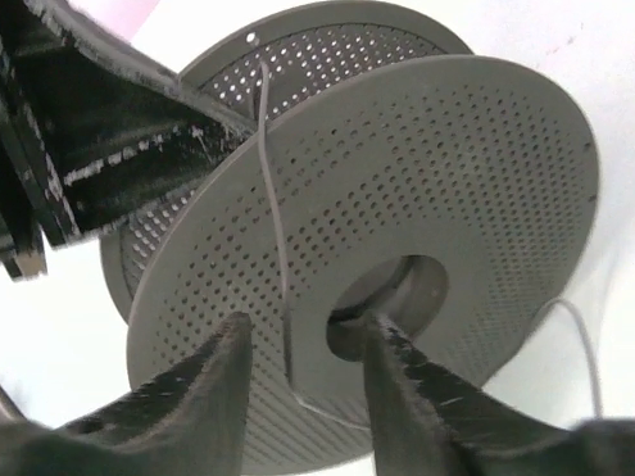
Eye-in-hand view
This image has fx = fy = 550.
**Question:** Which is nearer in depth, the surface at x=228, y=334 or the surface at x=8, y=145?
**Answer:** the surface at x=228, y=334

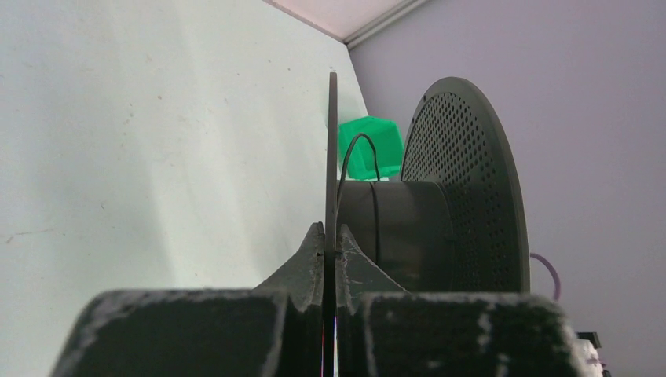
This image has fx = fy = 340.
**Question:** Which is nearer in depth, the surface at x=223, y=138 or the surface at x=619, y=339?
**Answer:** the surface at x=223, y=138

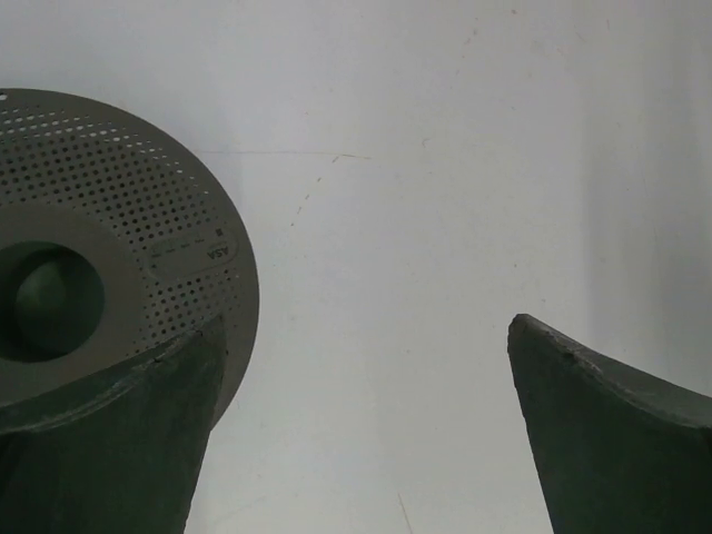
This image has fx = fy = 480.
**Question:** Which is nearer in depth, the surface at x=670, y=258 or the surface at x=156, y=435?
**Answer:** the surface at x=156, y=435

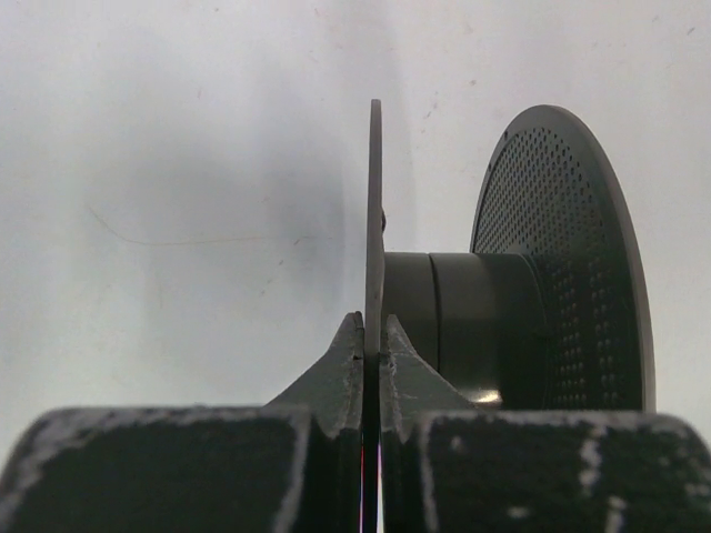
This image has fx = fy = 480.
**Question:** Which is nearer in depth, the surface at x=652, y=304 or the surface at x=153, y=272?
**Answer:** the surface at x=153, y=272

